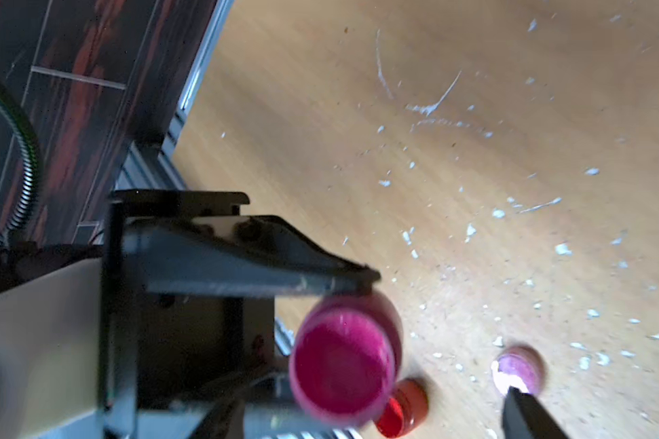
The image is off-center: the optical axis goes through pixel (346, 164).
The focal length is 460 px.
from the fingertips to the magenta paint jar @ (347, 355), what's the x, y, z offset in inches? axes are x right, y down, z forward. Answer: -0.2, 0.0, 1.4
